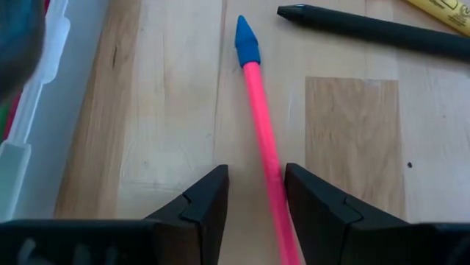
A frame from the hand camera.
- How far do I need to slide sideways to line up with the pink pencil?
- left by 6 mm
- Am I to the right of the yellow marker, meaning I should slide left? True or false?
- false
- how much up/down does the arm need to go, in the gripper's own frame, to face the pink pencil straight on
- up by 59 mm
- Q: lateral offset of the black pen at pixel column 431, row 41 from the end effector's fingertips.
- right by 74 mm
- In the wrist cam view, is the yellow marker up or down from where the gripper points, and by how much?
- up by 68 mm
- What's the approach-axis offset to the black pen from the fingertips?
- 13 mm
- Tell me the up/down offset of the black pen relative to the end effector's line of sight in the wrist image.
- up by 58 mm
